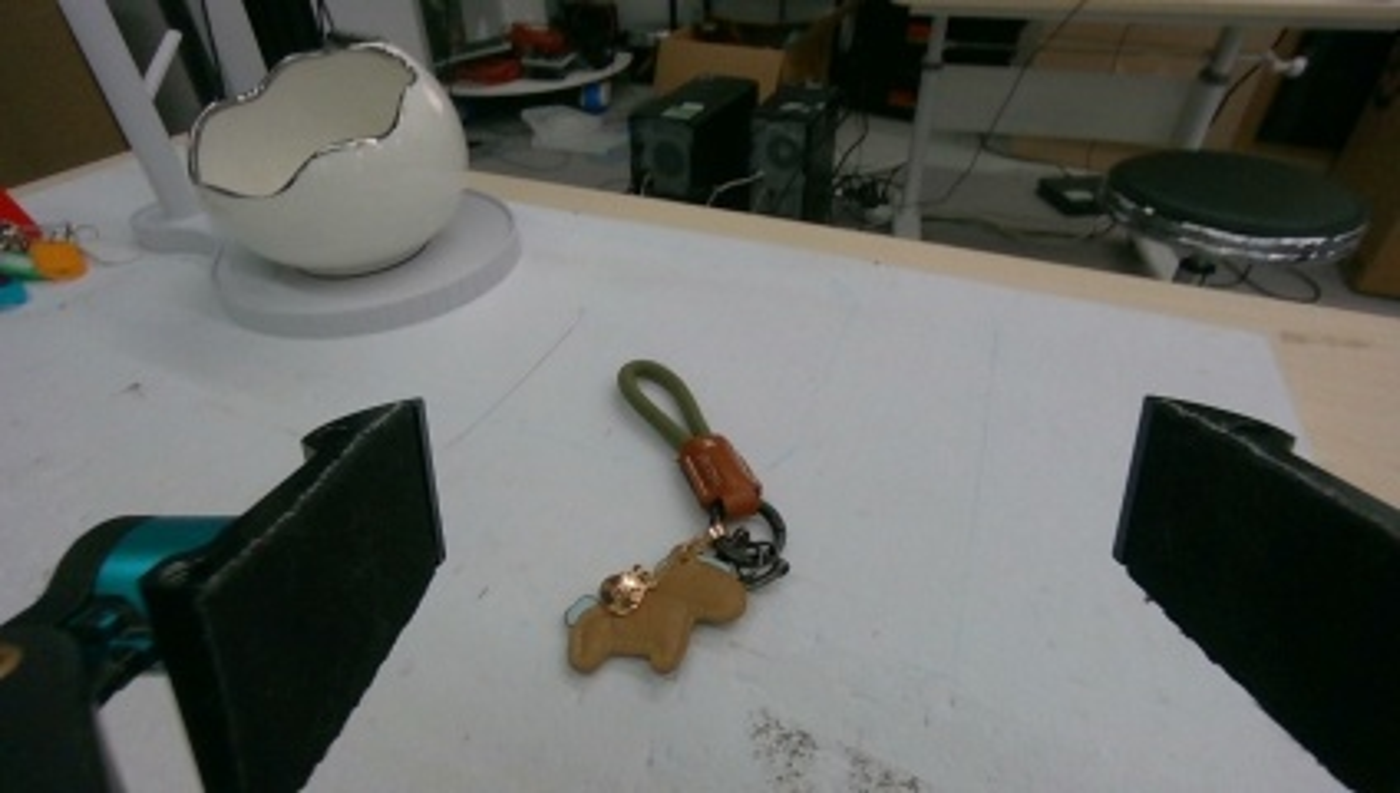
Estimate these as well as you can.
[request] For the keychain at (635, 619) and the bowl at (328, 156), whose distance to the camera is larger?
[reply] The bowl is deeper.
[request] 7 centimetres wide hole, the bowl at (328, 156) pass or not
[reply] no
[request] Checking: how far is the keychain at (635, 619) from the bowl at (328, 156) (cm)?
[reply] Somewhere around 25.2 centimetres.
